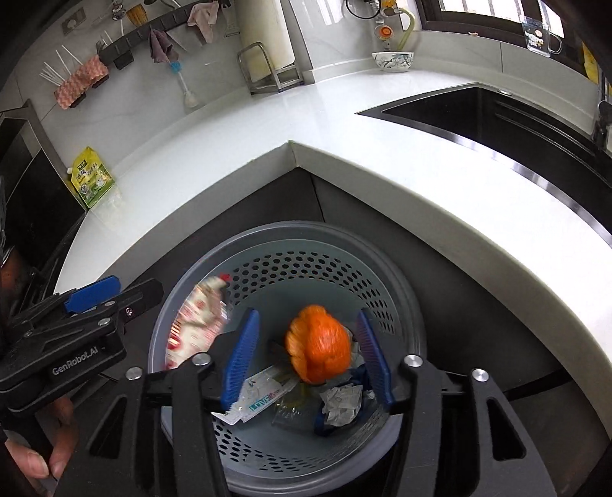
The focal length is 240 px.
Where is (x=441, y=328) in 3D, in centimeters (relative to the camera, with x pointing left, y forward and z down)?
(-13.8, 20.8, 6.9)

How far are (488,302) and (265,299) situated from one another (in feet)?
0.920

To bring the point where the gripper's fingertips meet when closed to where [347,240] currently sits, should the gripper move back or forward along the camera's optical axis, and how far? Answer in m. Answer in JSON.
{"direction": "forward", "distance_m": 0.088}

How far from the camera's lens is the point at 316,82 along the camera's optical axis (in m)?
0.490

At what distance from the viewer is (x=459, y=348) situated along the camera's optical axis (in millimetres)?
192

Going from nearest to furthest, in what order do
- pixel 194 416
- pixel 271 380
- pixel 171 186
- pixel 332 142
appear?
pixel 194 416
pixel 332 142
pixel 171 186
pixel 271 380

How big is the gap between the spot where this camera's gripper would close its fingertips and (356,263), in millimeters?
116

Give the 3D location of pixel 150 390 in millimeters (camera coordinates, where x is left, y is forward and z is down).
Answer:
(56, 61, 46)

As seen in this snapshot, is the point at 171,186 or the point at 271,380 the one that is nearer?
the point at 171,186

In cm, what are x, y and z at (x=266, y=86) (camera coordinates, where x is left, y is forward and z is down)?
(12.1, 54.2, -51.2)

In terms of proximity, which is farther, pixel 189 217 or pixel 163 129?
pixel 163 129

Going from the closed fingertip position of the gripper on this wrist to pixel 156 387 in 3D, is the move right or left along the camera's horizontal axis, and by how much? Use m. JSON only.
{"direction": "left", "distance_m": 0.056}

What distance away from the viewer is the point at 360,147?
7.51 inches

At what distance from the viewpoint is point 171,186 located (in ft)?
0.882

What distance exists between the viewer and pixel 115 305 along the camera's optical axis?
9.9cm

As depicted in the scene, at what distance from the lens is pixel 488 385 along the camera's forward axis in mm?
55

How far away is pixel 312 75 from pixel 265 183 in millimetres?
456

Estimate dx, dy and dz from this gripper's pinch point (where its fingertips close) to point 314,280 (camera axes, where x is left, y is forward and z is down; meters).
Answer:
(-0.008, 0.178, -0.011)

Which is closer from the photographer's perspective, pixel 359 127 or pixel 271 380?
pixel 359 127

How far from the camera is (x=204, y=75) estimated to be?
1.708 feet

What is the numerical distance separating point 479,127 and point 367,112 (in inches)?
14.42

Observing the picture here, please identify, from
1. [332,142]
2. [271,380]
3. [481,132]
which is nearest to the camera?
[332,142]

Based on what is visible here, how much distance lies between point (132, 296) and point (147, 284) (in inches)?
0.62

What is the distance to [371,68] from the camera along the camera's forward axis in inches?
20.78

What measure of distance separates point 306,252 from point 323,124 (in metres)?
0.157

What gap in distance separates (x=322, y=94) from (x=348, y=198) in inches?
11.22

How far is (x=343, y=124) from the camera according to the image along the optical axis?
9.32 inches
